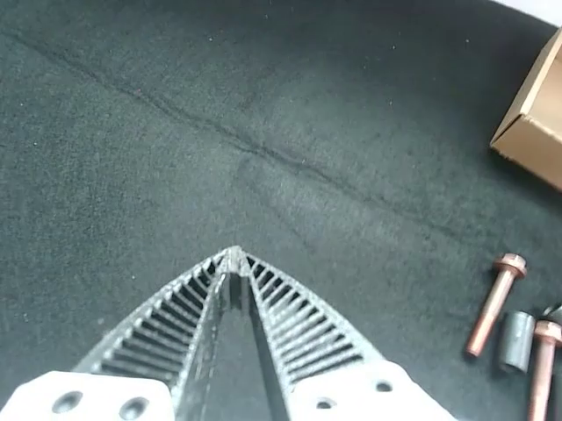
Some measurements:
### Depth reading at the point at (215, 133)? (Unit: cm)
28.5

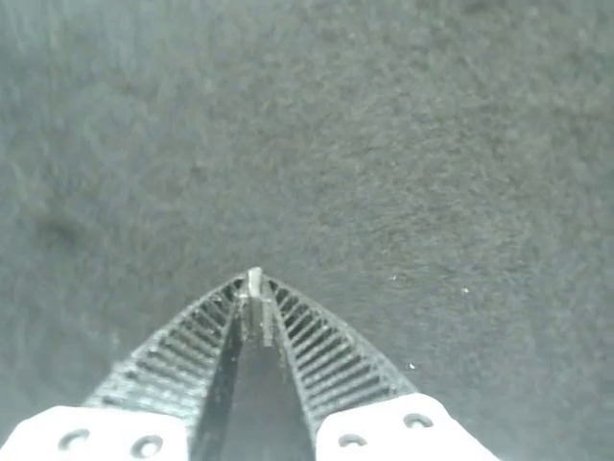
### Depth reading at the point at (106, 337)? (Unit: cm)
12.8

